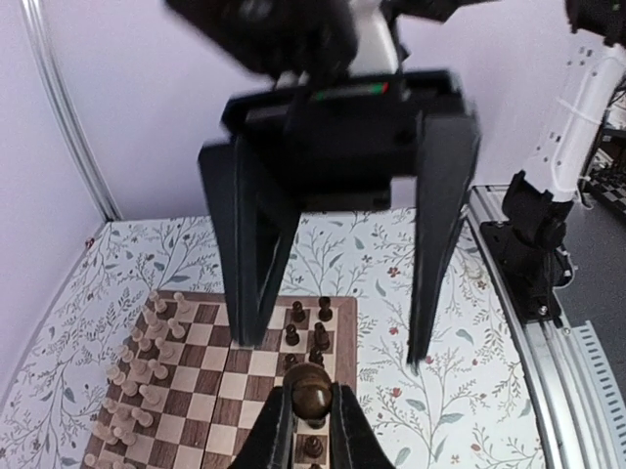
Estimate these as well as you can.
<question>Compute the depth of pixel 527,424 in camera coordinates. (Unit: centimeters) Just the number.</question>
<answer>26.5</answer>
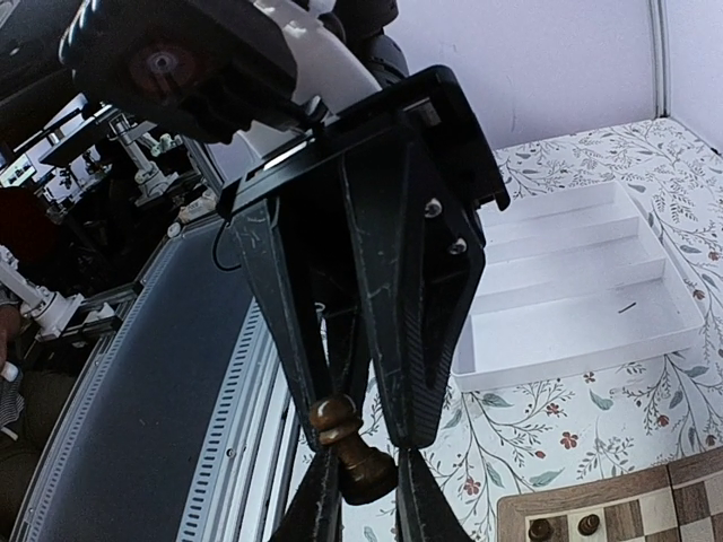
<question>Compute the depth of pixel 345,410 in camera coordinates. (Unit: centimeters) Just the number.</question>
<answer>9.2</answer>
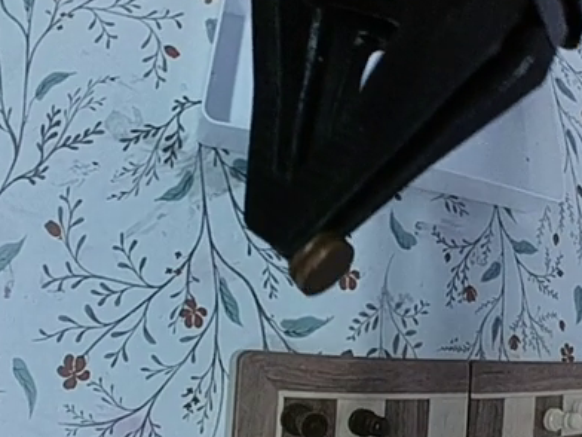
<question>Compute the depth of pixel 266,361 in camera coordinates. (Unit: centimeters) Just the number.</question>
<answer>25.4</answer>
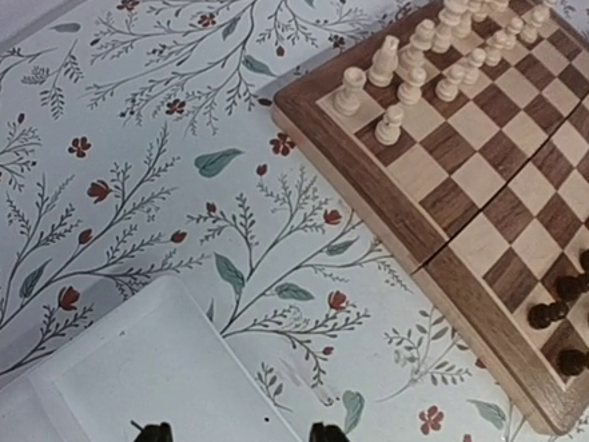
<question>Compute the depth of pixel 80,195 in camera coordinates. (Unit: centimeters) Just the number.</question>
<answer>27.8</answer>
